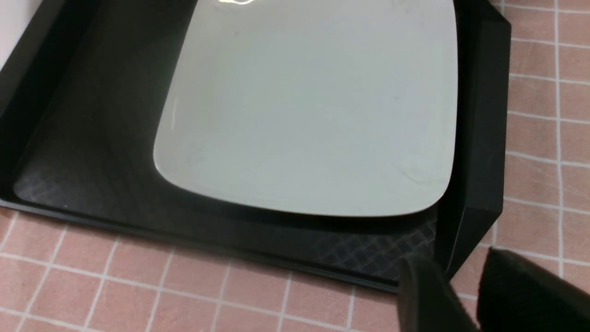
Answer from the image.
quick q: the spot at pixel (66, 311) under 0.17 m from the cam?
No.

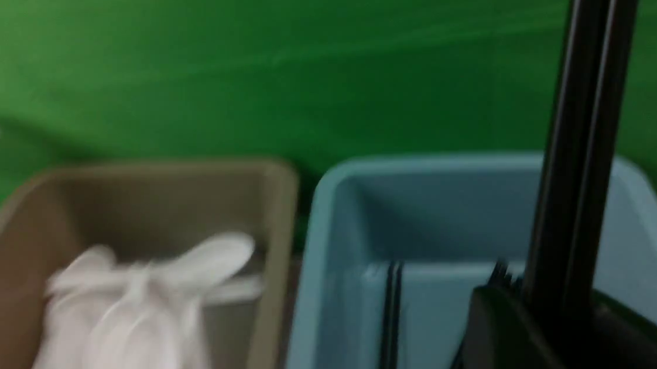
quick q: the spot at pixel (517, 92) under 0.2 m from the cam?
No.

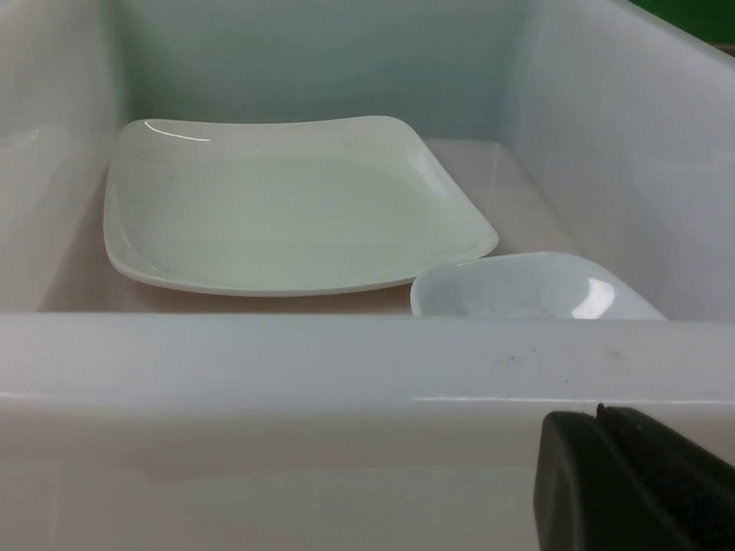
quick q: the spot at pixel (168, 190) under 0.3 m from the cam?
No.

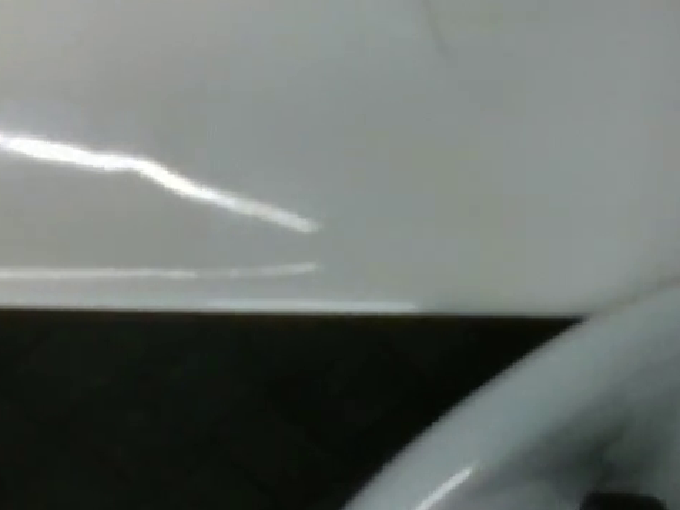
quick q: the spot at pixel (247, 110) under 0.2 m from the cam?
Yes.

